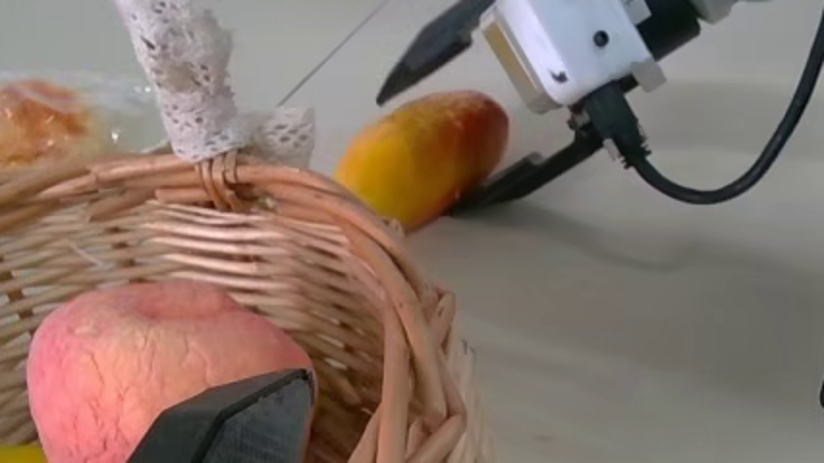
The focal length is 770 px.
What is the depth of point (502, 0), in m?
0.270
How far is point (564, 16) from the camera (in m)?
0.266
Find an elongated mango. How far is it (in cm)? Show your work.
Location: (429, 151)
Edges: (394, 111), (461, 196)
Size in the image = sqrt((461 - 394)**2 + (196 - 111)**2) = 108 px
Actual size ~ 4.8 cm
Distance from the camera = focal length * actual size / size in the image = 770 * 4.8 / 108 = 34.2 cm
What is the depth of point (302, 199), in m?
0.202
